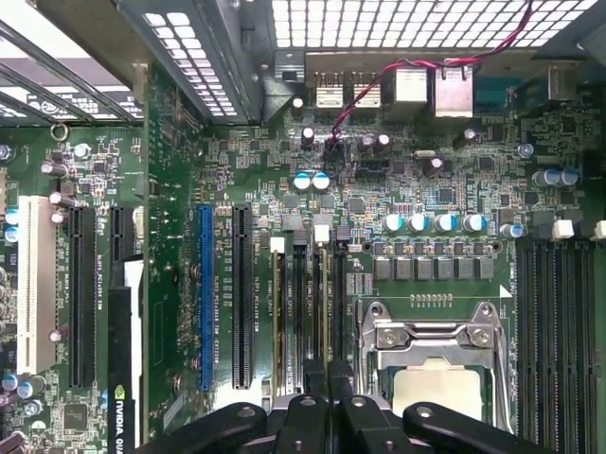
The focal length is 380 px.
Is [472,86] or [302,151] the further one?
[302,151]

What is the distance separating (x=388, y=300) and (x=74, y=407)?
0.557 ft

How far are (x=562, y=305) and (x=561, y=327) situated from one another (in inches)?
0.44

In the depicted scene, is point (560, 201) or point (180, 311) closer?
point (180, 311)

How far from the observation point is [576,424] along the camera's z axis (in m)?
0.187

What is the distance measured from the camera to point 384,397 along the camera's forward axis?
0.607ft

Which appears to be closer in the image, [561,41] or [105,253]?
[561,41]

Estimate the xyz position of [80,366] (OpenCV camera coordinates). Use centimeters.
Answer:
(-10.9, 6.6, 18.2)

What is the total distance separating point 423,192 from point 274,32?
0.105 metres

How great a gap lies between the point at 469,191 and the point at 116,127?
185 mm

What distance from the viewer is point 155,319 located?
12.7 centimetres

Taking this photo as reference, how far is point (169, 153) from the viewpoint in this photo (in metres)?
0.139

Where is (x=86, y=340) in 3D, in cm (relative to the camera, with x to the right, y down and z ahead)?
(-10.9, 5.5, 18.8)

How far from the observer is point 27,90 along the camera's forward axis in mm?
151

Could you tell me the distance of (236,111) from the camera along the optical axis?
0.175 metres

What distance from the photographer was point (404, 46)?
0.156 m

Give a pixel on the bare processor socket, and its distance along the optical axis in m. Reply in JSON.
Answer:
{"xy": [431, 377], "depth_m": 0.183}

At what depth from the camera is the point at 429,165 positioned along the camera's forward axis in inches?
7.29
